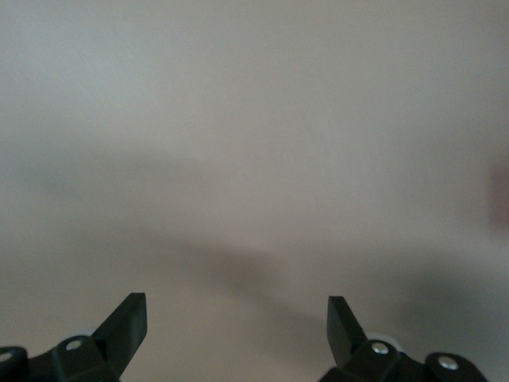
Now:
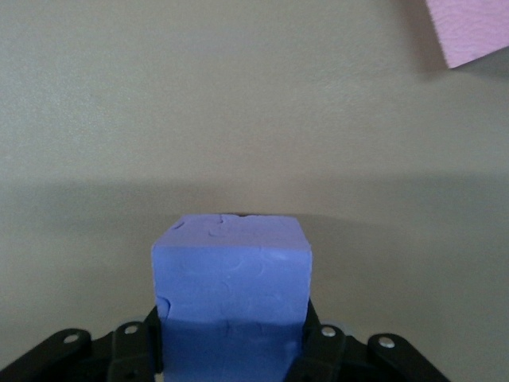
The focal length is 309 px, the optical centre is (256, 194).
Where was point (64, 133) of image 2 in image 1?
[221, 179]
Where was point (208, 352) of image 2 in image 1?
out of view
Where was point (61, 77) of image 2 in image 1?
[238, 140]
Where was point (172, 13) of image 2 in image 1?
[336, 127]
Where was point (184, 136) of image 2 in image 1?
[309, 215]
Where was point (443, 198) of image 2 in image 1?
[477, 330]
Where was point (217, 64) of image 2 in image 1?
[354, 174]
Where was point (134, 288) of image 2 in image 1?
[222, 311]
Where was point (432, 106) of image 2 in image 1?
[493, 261]
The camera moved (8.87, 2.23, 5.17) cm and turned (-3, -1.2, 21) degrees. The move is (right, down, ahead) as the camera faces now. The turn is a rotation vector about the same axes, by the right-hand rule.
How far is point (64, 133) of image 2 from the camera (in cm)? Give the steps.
Same point in image 1: (221, 179)
Lens distortion: small
With the camera's turn undone = (221, 179) rotated by (3, 1.2, -21) degrees = (221, 176)
Shift in x = 221 - 64 = 157 px
Pixels from centre = 221 - 256 = -35 px
Depth = (focal length * move right - pixels from centre * move ahead) / shift = (309 * 8.87 - (-35) * 5.17) / 157 = (2740.83 - (-180.95)) / 157 = 2921.78 / 157 = 18.6 cm
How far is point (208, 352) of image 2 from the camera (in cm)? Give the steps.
Same point in image 1: out of view, so can't triangulate
Depth by eye ~ 11.9 cm
